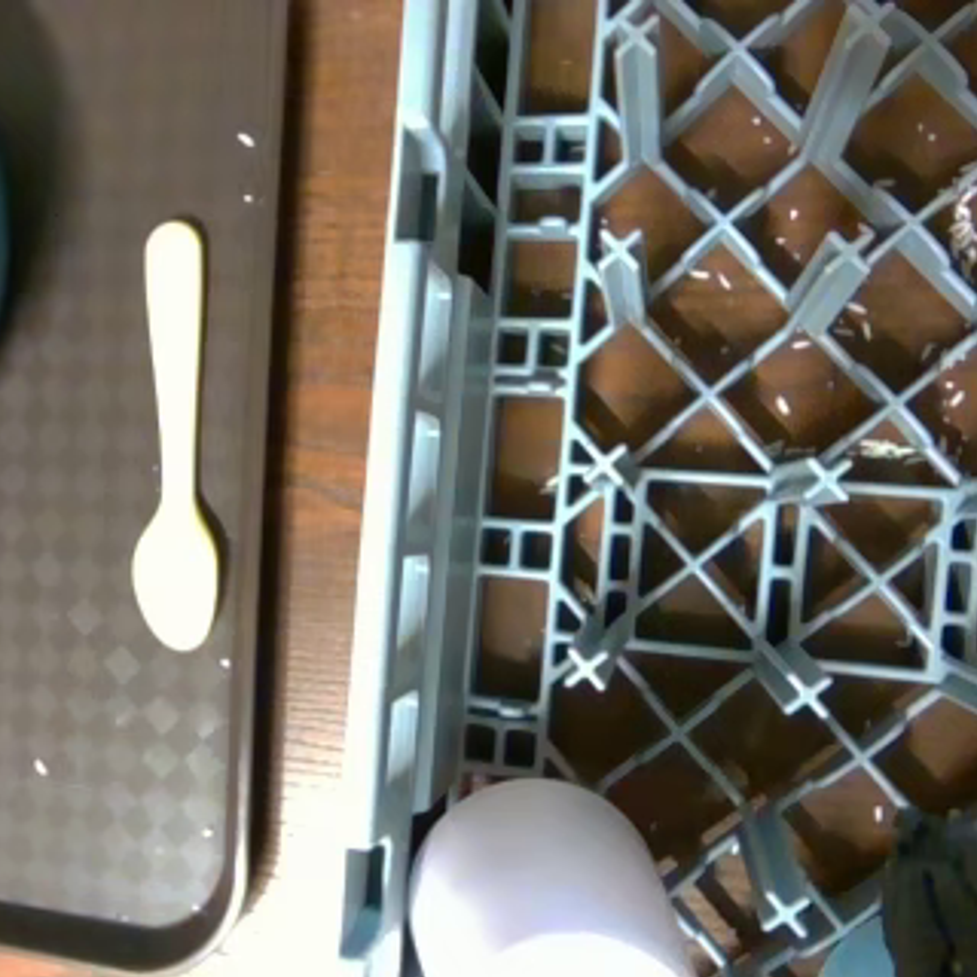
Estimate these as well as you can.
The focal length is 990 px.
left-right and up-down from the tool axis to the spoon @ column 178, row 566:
left by 7.6 cm, then down by 9.1 cm
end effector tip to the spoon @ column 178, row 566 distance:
29.0 cm
